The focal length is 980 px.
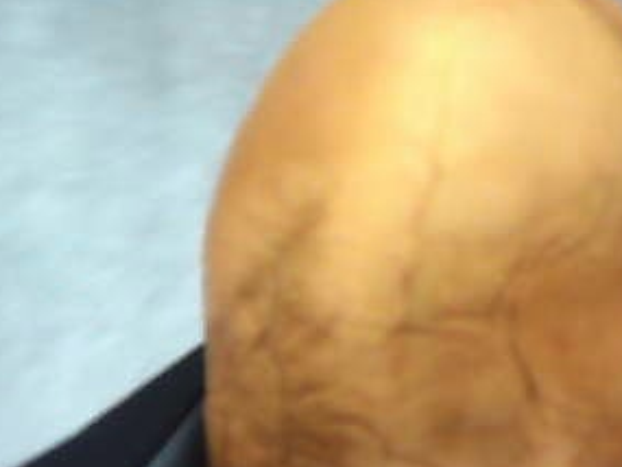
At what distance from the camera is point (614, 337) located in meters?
0.09

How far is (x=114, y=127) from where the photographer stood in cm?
21.8

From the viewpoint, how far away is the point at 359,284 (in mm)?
85

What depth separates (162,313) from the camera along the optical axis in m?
0.23

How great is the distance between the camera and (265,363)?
91 millimetres

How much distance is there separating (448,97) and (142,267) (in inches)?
6.01

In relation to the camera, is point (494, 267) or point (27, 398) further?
point (27, 398)

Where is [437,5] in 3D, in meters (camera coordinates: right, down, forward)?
(0.011, -0.021, 0.089)

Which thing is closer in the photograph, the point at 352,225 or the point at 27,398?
the point at 352,225

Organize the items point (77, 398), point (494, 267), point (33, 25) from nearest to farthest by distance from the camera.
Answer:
1. point (494, 267)
2. point (33, 25)
3. point (77, 398)

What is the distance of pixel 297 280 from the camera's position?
0.09 m

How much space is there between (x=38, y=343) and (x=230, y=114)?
72 mm

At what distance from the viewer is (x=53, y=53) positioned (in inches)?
8.48

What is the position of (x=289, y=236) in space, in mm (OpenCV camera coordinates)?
(-2, 0, 88)

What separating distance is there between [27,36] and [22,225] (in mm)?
43

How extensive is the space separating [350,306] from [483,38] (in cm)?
2.7

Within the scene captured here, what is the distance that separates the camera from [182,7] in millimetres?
206

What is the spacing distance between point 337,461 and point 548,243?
1.04 inches

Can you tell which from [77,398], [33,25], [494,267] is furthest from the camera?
[77,398]

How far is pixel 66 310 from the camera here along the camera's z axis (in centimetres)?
23.5

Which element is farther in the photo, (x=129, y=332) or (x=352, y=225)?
(x=129, y=332)

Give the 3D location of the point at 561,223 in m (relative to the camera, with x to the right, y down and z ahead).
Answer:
(0.022, -0.001, 0.084)
